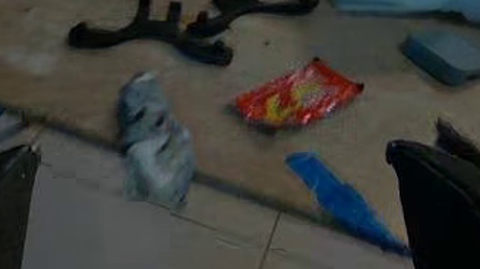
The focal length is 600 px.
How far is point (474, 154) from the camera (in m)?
0.286
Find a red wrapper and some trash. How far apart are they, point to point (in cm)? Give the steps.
Red wrapper: pixel (308, 92), depth: about 32.2 cm
Trash: pixel (340, 201), depth: about 26.2 cm
Gap in the image plane: about 4.6 cm
Depth gap = 32.2 - 26.2 = 6.0 cm
Total distance = sqrt(gap in the image plane^2 + depth gap^2) = sqrt(4.6^2 + 6.0^2) = 7.6 cm
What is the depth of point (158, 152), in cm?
26.9
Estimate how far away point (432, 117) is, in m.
0.315
